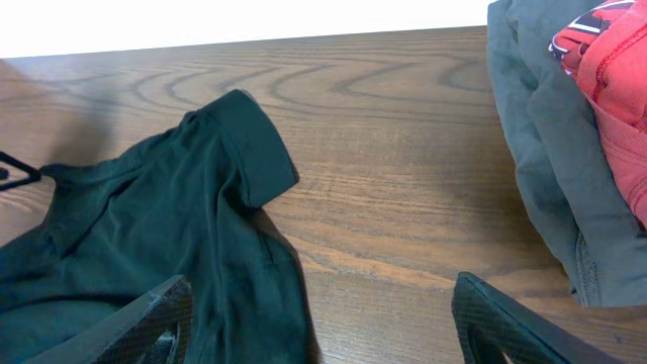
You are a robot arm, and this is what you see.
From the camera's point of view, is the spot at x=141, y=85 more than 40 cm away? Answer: Yes
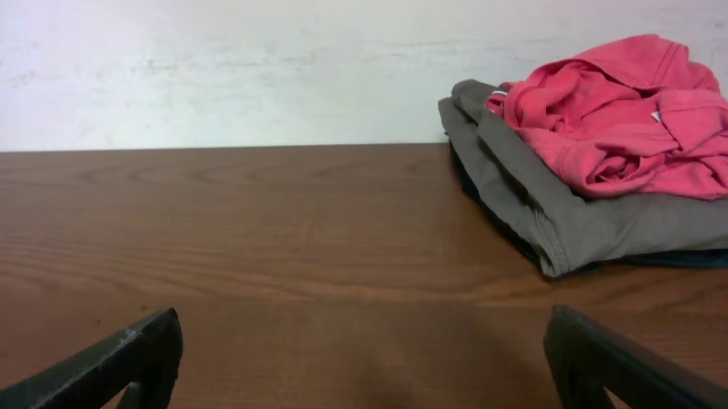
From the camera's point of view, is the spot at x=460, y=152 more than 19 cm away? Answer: Yes
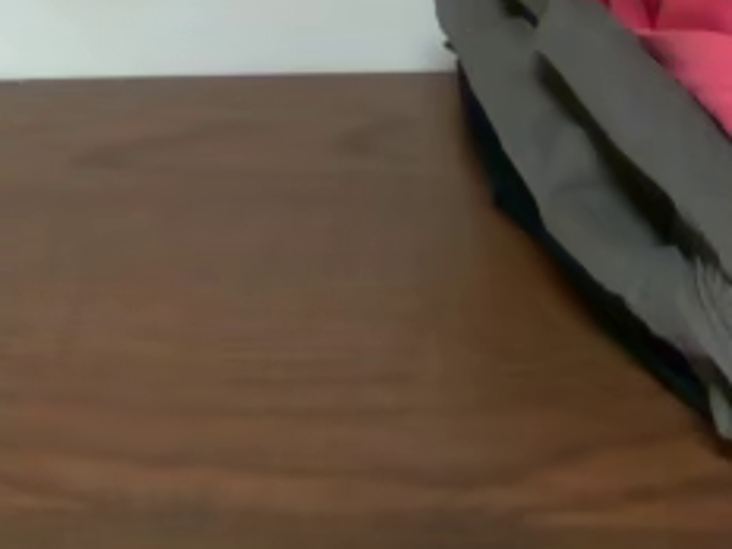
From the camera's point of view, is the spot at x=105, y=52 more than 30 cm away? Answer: Yes
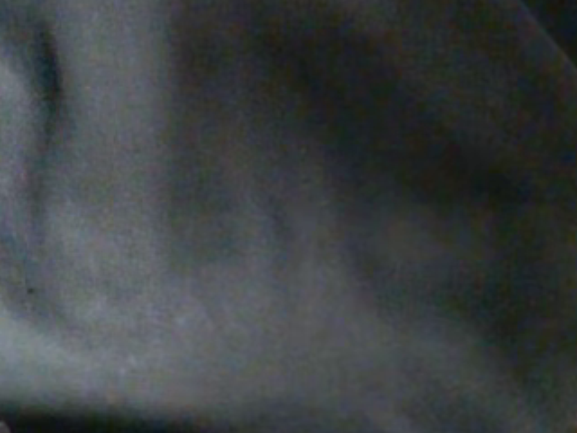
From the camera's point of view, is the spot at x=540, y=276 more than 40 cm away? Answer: No
